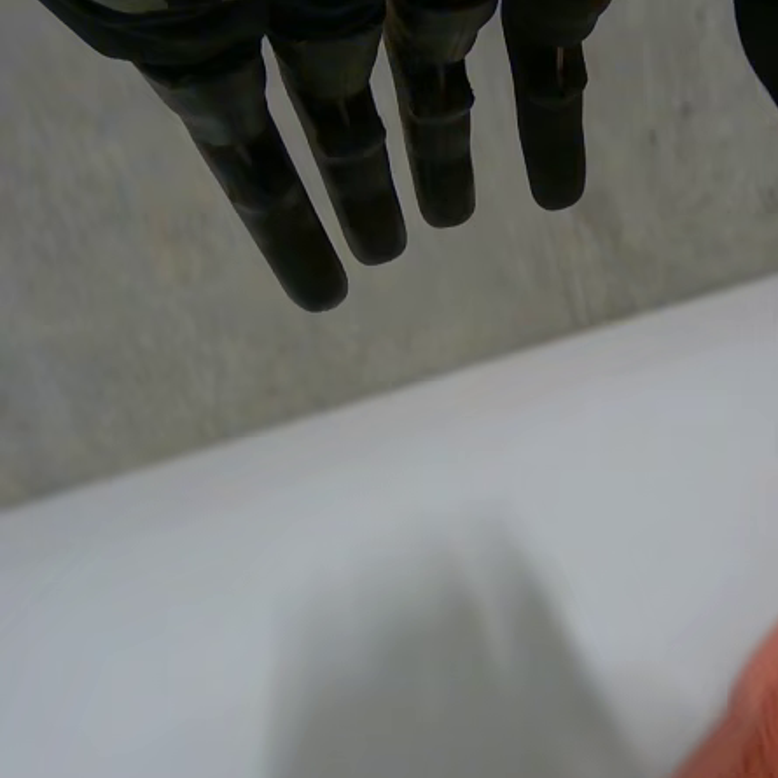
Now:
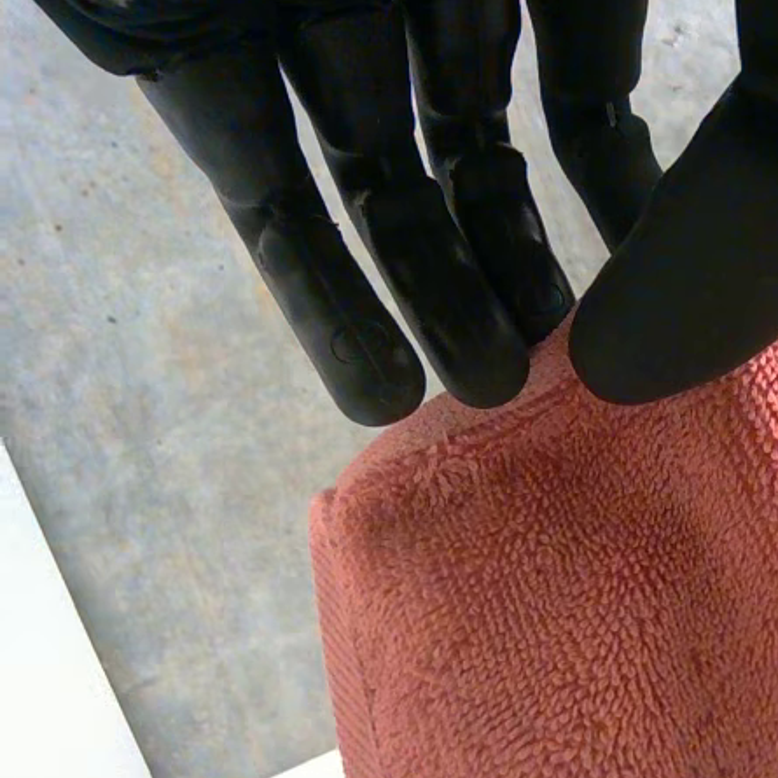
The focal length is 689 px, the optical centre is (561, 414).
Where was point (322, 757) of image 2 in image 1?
[96, 484]
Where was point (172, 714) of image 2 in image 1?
out of view
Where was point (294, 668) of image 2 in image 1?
[53, 368]
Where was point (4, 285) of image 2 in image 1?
out of view
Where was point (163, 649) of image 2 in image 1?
out of view
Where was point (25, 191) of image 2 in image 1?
out of view
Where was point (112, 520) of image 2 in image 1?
out of view
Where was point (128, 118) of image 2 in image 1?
out of view
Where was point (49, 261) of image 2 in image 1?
out of view
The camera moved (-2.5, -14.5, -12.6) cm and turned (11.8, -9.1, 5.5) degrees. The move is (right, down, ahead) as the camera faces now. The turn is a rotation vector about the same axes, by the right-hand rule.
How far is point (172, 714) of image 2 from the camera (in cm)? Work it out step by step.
Match in image 1: out of view, so can't triangulate
Depth by eye ≈ 65.9 cm
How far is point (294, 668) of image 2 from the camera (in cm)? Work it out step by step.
Match in image 1: (53, 368)
Lens distortion: small
Without the rotation = (53, 368) rotated by (-11.8, 9.1, -5.5) degrees = (205, 548)
Disparity in y = 548 − 668 = -120 px
Pixels from centre = 548 − 414 = 134 px
Depth = (focal length × move down − pixels from centre × move ahead) ÷ disparity = (689 × (-14.5) − 134 × (-12.6)) ÷ (-120) = (-9990.5 − (-1688.4)) ÷ (-120) = -8302.1 ÷ (-120) = 69.2 cm
